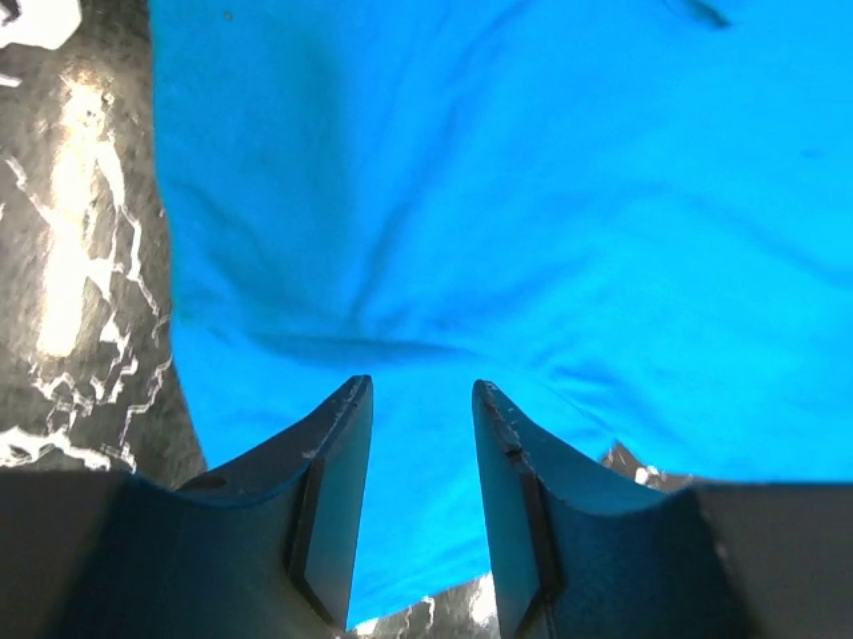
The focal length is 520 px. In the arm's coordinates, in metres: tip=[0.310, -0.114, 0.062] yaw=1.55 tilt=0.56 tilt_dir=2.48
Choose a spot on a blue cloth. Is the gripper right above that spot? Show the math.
Blue cloth: at (581, 205)
Where the gripper would land: (374, 321)
Error right in the image ~ 0.083 m
Error up in the image ~ 0.039 m
Image right, in the arm's axes = (cos(yaw), sin(yaw)) = (cos(1.55), sin(1.55)) = (0.021, 1.000)
Image up, in the arm's axes = (-sin(yaw), cos(yaw)) = (-1.000, 0.021)
Move = error right * image right + error up * image up = 0.083 * (0.021, 1.000) + 0.039 * (-1.000, 0.021) = (-0.037, 0.084) m
Target = tip + move = (0.310, -0.114) + (-0.037, 0.084) = (0.273, -0.030) m
Length of the move = sqrt((-0.037)**2 + 0.084**2) = 0.092 m
Lined up (within 0.02 m)? 0.092 >= 0.02, so no
